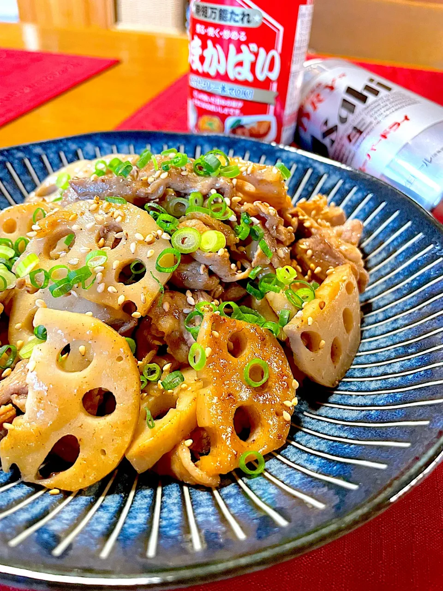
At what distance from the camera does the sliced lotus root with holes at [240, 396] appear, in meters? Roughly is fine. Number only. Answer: 0.23
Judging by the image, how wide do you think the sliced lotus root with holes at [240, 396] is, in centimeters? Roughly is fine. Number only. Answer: 3
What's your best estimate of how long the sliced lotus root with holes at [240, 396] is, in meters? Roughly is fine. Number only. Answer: 0.05
